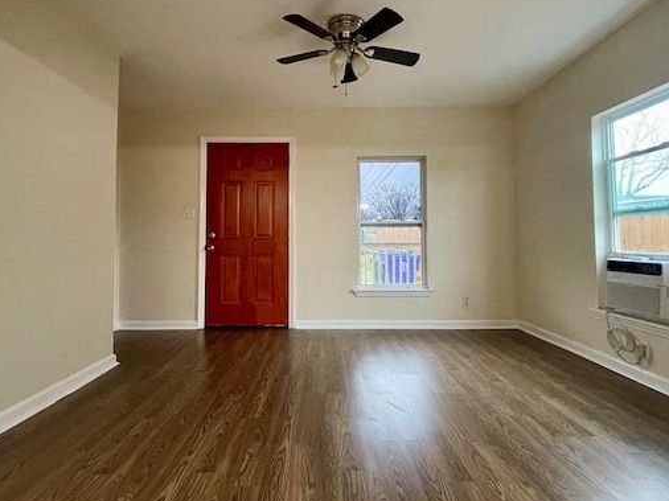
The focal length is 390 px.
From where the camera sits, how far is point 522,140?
4065mm

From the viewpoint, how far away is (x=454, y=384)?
260 cm

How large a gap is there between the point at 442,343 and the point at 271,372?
5.48 ft

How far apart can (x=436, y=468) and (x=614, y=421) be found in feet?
3.63

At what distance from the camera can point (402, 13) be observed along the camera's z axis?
2.38 metres

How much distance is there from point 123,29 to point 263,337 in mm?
2824

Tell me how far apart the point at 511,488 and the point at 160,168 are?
4148 mm

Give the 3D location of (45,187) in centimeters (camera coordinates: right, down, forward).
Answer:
(-166, -37, 220)

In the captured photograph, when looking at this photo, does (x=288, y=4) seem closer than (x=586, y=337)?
Yes

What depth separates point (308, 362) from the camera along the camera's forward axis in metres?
3.07

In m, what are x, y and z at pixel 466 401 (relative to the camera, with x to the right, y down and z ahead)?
(0.76, 0.86, 2.32)

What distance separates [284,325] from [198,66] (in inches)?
106

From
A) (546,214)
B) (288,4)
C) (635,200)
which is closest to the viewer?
(288,4)

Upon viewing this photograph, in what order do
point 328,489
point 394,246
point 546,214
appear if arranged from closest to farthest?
point 328,489 → point 546,214 → point 394,246

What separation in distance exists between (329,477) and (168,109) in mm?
3998

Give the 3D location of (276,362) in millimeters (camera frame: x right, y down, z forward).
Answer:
(-448, 862, 3075)

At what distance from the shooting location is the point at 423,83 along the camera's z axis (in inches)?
140

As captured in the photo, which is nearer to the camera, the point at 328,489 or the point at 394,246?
the point at 328,489

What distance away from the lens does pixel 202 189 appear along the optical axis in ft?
13.9

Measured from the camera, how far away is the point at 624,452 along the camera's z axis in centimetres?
176

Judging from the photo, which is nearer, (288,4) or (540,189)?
(288,4)

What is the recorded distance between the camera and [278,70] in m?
3.21

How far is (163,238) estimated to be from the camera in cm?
424
